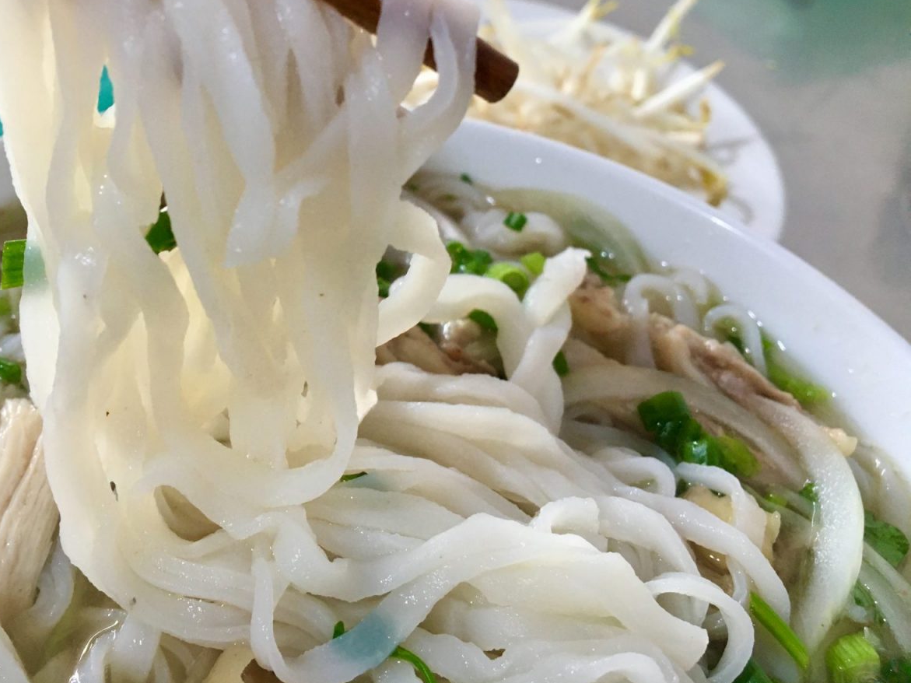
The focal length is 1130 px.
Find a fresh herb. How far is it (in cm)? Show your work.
Position in the image: (692, 436)
Endpoints: (639, 404), (756, 472)
Apparent size = sqrt((756 - 639)^2 + (472 - 404)^2) = 135 px
Actual size: about 3.2 cm
Depth = focal length * actual size / apparent size = 1130 * 3.2 / 135 = 26.8 cm
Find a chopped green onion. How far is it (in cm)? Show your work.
Position in the image: (779, 630)
Endpoints: (750, 593), (807, 663)
Apparent size = sqrt((807 - 750)^2 + (663 - 593)^2) = 90 px
Actual size: about 1.8 cm
Depth = focal length * actual size / apparent size = 1130 * 1.8 / 90 = 22.6 cm
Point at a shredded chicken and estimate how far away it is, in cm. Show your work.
Position in the image: (709, 362)
Endpoints: (649, 331), (797, 407)
Apparent size = sqrt((797 - 649)^2 + (407 - 331)^2) = 166 px
Actual size: about 4.1 cm
Depth = focal length * actual size / apparent size = 1130 * 4.1 / 166 = 27.9 cm
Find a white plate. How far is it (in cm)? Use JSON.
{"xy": [721, 129], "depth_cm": 42.0}
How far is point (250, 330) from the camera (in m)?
0.213
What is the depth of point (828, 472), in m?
0.257
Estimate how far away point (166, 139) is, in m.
0.197
